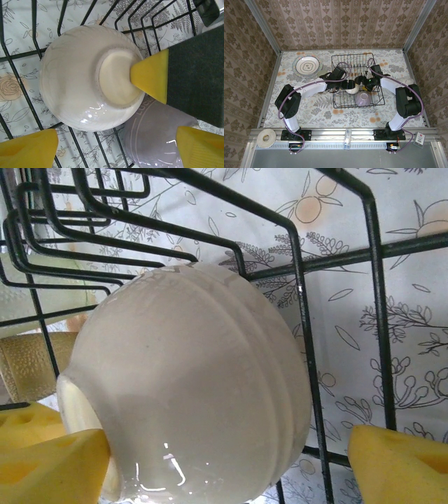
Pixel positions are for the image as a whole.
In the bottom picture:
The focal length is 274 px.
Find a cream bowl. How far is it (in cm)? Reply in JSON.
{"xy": [189, 392], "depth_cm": 8.0}
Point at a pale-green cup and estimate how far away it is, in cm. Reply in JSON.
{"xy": [24, 301], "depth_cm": 23.6}
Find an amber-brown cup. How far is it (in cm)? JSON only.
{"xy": [28, 363], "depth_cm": 25.9}
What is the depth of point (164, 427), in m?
0.079
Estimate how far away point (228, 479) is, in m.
0.085
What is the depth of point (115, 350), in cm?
8.5
